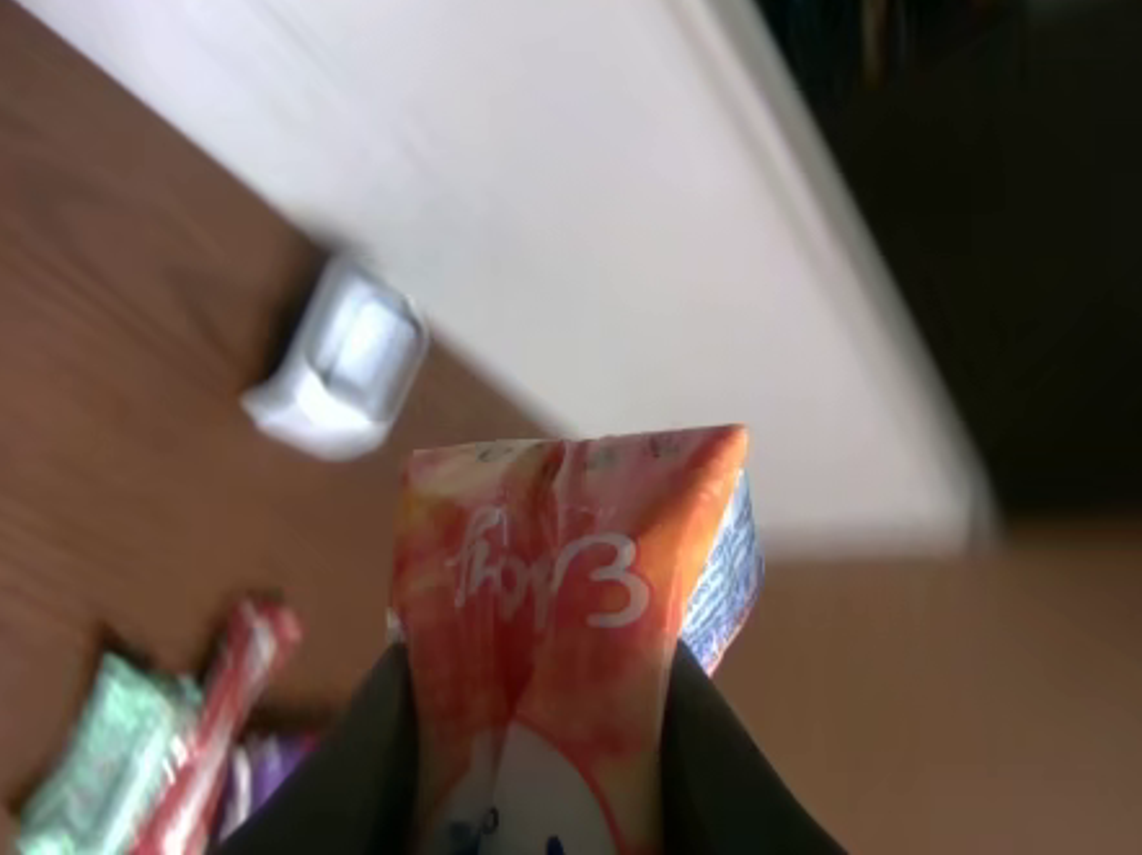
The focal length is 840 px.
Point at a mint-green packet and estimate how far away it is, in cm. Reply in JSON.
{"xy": [89, 807], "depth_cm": 48.3}
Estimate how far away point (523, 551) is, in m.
0.092
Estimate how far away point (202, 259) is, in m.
0.612
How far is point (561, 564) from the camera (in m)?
0.088
